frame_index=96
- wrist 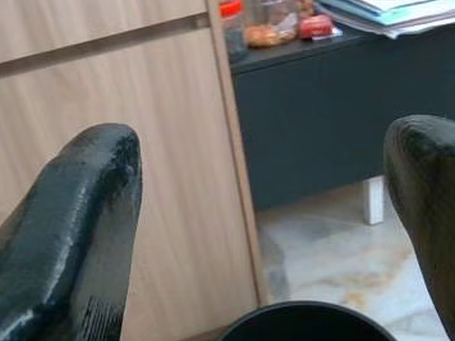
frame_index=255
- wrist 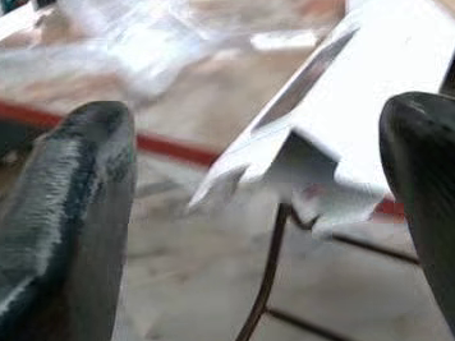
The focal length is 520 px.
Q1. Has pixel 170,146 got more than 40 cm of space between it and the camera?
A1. no

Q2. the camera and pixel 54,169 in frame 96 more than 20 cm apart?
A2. no

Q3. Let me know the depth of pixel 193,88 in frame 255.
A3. 38.5 cm

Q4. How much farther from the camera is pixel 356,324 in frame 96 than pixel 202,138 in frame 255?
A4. 47.4 cm

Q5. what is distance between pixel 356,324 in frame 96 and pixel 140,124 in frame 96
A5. 44.8 cm

